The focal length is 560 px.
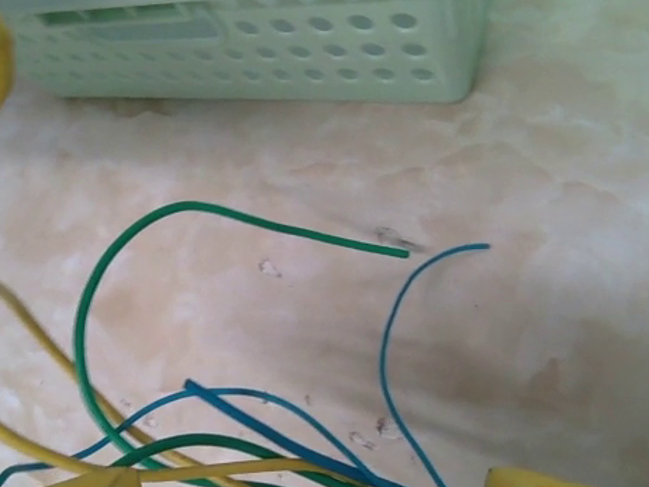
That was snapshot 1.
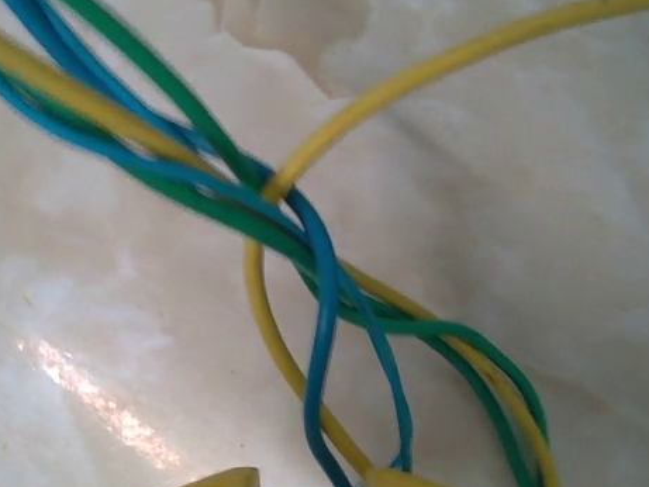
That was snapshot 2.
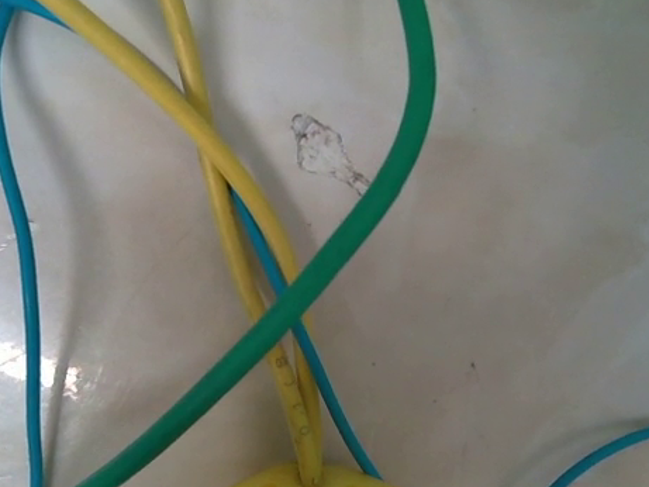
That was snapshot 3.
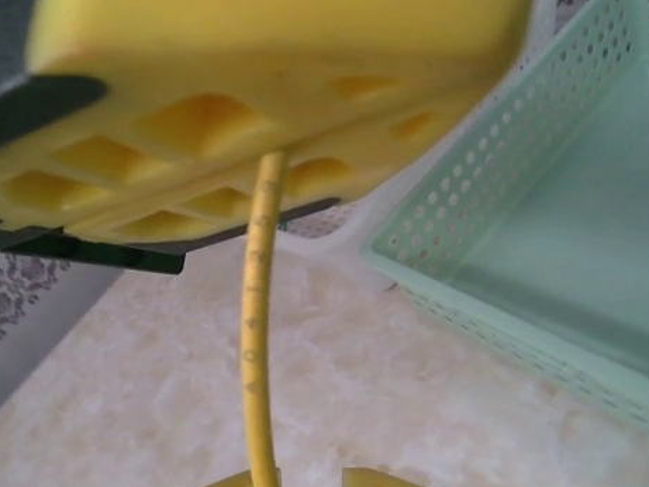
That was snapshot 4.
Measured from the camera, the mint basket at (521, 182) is 46 centimeters away.
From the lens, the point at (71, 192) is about 6 centimeters away.
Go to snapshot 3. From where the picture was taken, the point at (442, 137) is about 9 centimeters away.
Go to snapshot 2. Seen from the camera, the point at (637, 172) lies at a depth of 13 centimeters.
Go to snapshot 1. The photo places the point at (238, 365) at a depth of 22 centimeters.
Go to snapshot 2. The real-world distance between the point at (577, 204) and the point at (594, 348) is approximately 3 centimeters.
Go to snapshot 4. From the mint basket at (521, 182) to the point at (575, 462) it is 23 centimeters.
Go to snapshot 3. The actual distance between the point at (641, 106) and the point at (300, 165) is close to 5 centimeters.
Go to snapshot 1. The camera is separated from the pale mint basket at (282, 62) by 22 centimeters.
